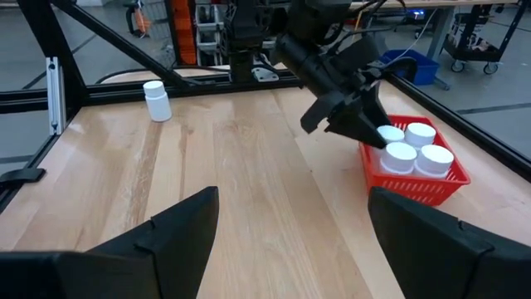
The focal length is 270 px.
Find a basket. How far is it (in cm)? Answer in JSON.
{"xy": [428, 191], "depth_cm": 33.1}
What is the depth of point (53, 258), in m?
0.04
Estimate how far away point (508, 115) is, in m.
2.20
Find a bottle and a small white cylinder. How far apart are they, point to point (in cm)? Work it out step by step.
Bottle: at (436, 158), depth ≈ 31.9 cm
Small white cylinder: at (158, 100), depth ≈ 50.0 cm
Offset in the image plane ≈ 42.1 cm
Depth offset = 50.0 - 31.9 = 18.1 cm
Straight-line distance = √(offset in the image plane² + depth offset²) = √(42.1² + 18.1²) = 45.8 cm
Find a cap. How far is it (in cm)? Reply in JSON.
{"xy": [419, 137], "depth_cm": 35.4}
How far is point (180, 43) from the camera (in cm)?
244.9
